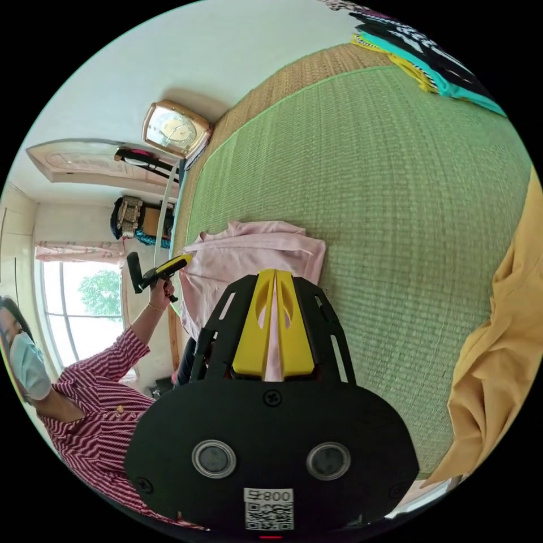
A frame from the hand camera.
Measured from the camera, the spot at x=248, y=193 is 13.9 inches away.
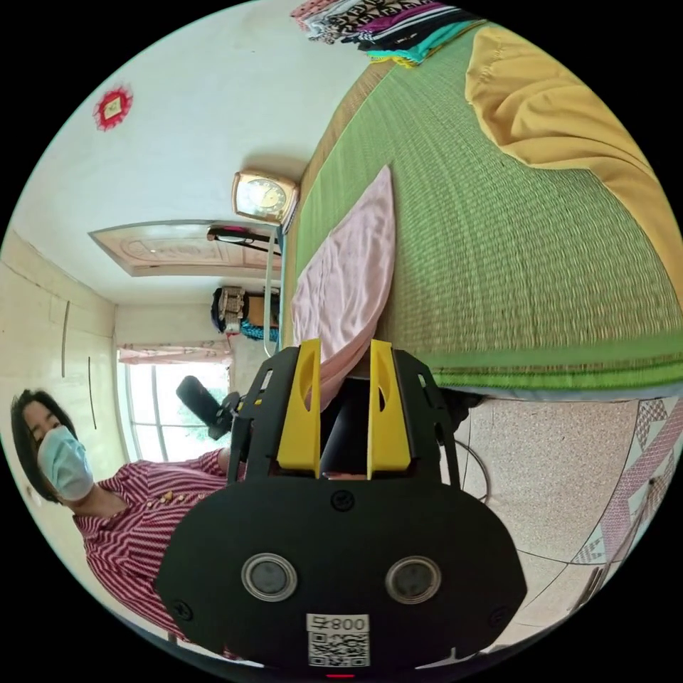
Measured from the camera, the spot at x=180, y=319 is 98.9 inches away.
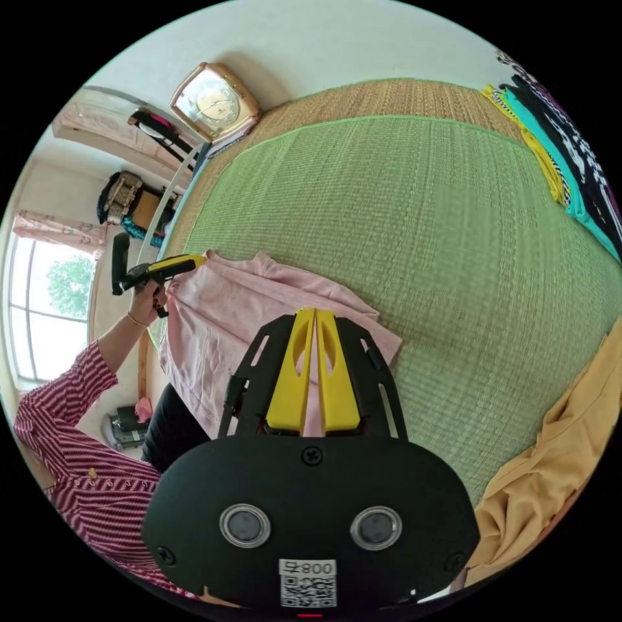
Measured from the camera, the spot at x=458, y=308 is 6.3 inches away.
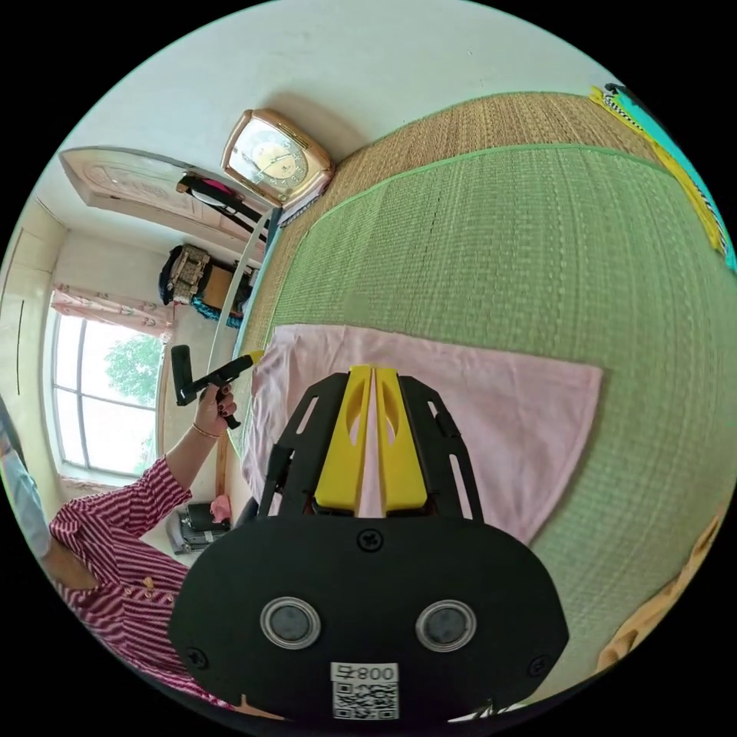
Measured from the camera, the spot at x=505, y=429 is 6.3 inches away.
